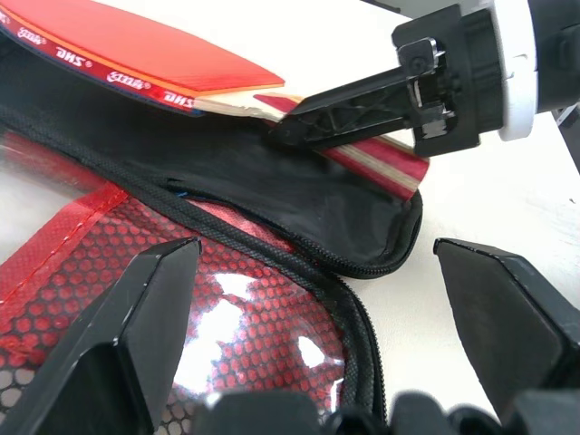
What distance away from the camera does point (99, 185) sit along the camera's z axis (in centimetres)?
14.9

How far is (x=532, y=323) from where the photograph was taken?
0.212 ft

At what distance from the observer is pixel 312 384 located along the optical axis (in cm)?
12.4

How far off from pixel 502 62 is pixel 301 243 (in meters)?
0.104

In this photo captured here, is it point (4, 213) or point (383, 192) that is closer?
point (4, 213)

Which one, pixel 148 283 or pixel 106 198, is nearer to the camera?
pixel 148 283

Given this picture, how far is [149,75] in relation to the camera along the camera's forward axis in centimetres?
14.9

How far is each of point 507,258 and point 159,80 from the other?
5.65 inches

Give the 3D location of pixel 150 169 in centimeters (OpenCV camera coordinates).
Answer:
(-6.4, -2.3, 16.5)

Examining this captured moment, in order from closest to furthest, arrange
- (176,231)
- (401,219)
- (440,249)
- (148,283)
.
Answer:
(148,283)
(440,249)
(176,231)
(401,219)

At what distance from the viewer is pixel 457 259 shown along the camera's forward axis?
0.093 metres

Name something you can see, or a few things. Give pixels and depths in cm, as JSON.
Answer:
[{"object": "case", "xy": [299, 195], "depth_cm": 19.0}]

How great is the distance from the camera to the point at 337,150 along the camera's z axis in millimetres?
189

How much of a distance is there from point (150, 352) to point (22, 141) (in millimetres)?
135

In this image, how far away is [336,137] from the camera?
176mm

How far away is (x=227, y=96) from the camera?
0.168 meters

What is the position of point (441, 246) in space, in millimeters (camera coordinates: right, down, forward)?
(44, 8, 102)

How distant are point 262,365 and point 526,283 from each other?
8.6 centimetres
